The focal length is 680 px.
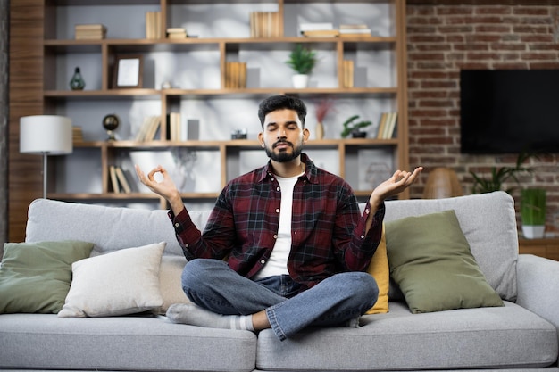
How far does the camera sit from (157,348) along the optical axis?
85.4 inches

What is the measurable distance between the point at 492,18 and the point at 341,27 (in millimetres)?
1410

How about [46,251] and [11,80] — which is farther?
[11,80]

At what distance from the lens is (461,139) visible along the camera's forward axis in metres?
5.46

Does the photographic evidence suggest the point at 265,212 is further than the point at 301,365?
Yes

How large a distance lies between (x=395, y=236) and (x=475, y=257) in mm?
338

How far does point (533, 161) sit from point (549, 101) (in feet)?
1.66

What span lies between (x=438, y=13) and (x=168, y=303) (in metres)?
3.88

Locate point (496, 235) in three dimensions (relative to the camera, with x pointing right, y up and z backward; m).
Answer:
(0.87, -0.20, -2.72)

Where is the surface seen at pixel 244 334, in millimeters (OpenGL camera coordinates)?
(-112, -472, -2160)

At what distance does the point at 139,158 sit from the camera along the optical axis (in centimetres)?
511

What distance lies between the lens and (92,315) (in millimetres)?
2402

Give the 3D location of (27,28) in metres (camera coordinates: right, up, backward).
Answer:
(-1.80, 1.12, -4.87)

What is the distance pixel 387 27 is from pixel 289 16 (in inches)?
29.4

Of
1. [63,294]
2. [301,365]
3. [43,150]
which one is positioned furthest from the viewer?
[43,150]

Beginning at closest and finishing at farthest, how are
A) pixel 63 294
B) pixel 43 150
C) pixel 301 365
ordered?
pixel 301 365
pixel 63 294
pixel 43 150

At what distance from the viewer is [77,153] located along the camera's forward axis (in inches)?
201

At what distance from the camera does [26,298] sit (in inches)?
96.8

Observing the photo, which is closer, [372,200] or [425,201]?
[372,200]

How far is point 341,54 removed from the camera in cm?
484

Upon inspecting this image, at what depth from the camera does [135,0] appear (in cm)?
503

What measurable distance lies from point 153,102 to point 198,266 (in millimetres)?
3054

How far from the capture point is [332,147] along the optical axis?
16.7 ft
